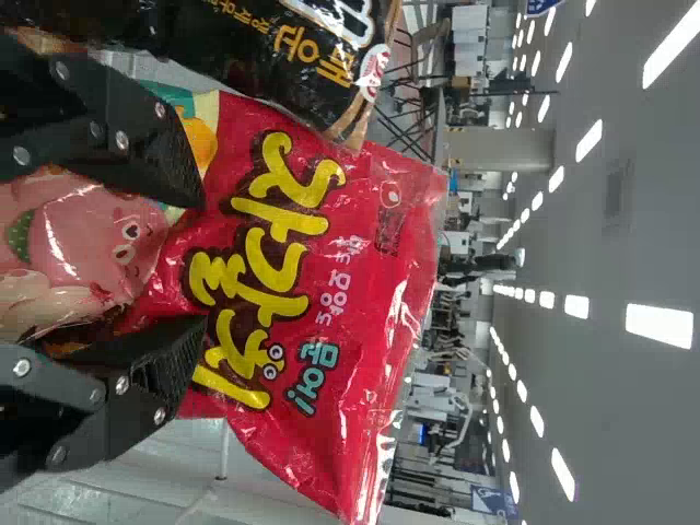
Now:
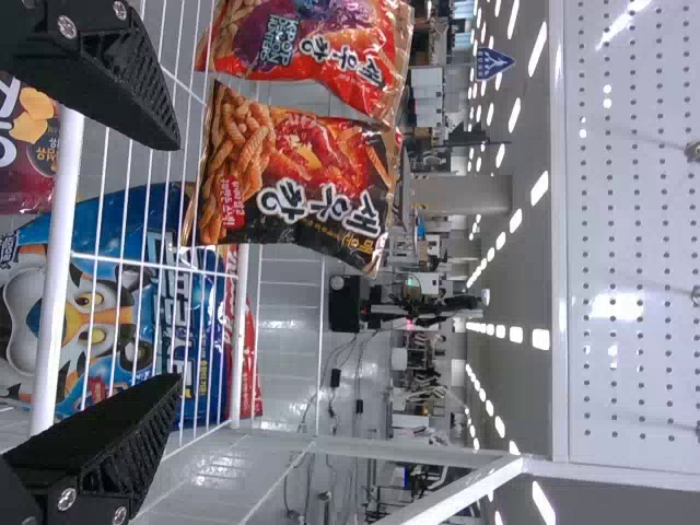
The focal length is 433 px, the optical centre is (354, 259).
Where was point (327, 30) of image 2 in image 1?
out of view
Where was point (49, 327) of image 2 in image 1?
out of view
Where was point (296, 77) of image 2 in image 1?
out of view
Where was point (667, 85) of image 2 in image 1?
out of view
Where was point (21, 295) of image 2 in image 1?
out of view
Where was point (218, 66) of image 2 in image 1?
out of view
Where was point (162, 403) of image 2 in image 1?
on the gripper
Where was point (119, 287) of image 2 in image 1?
out of view
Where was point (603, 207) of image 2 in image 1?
out of view
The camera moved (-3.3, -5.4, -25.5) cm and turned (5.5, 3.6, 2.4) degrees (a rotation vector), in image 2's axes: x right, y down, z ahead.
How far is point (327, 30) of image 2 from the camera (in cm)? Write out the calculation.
In image 1: out of view, so can't triangulate
Depth ~ 44.2 cm
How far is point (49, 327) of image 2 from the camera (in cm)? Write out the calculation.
In image 1: out of view, so can't triangulate
Depth ~ 25.6 cm
